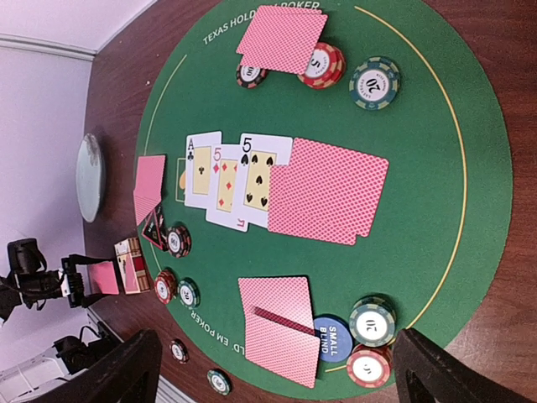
horizontal and vertical end effector correction for the card located at 198,143: 92 millimeters left / 17 millimeters up
forward reach from the fingertips to the card located at 198,143: 266 millimeters
